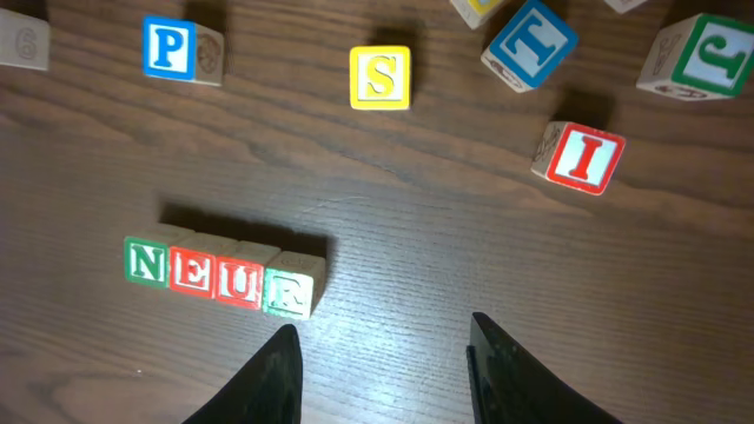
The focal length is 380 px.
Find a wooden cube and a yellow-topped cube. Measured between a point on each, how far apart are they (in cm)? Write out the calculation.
Wooden cube: at (184, 47), depth ≈ 20.0 cm
Yellow-topped cube: at (381, 63), depth ≈ 18.8 cm
Offset across the image ≈ 10.4 cm
Depth offset = 20.0 − 18.8 = 1.2 cm
Distance = √(offset across the image² + depth offset²) = √(10.4² + 1.2²) = 10.5 cm
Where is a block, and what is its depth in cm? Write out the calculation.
Position in the image: (580, 151)
Edges: (568, 186), (587, 127)
Size in the image = √((587 − 568)² + (186 − 127)²) = 62 px
Real size ≈ 3.0 cm
Distance = focal length × real size / size in the image = 380 × 3.0 / 62 = 18.4 cm
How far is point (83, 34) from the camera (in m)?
0.237
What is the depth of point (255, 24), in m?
0.222
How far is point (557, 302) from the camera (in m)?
0.235
